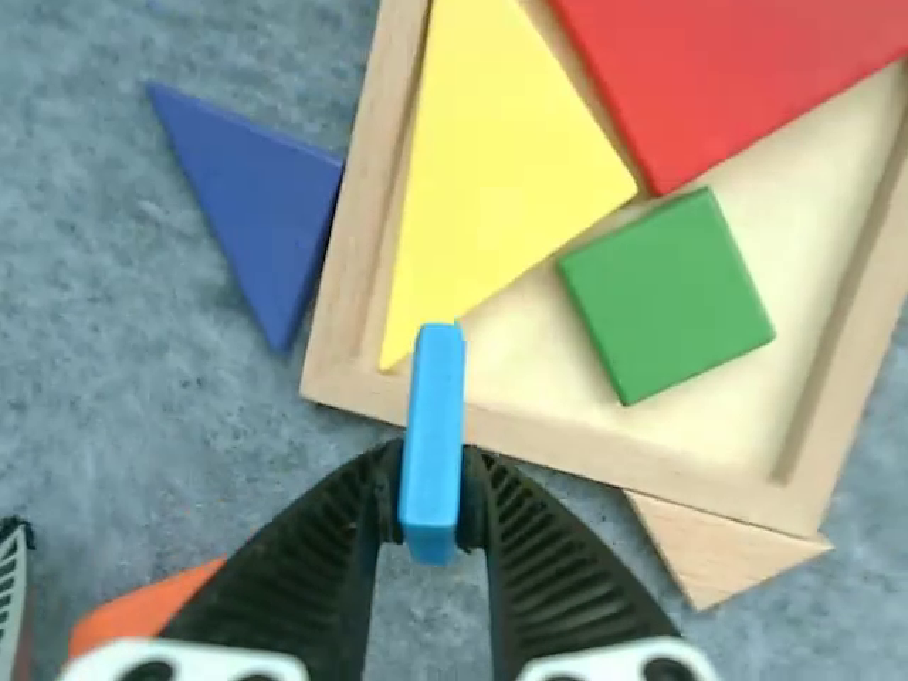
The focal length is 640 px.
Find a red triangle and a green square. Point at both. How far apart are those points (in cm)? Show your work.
Red triangle: at (710, 73), depth ≈ 12.7 cm
Green square: at (666, 294), depth ≈ 13.5 cm
Gap across the image ≈ 4.4 cm
Depth gap = 13.5 - 12.7 = 0.8 cm
Distance = √(gap across the image² + depth gap²) = √(4.4² + 0.8²) = 4.5 cm
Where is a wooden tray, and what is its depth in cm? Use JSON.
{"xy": [596, 449], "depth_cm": 14.3}
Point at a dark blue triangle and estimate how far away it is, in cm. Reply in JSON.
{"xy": [257, 192], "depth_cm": 14.1}
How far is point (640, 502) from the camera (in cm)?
14.4
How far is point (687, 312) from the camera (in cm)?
13.5
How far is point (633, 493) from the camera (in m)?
0.144
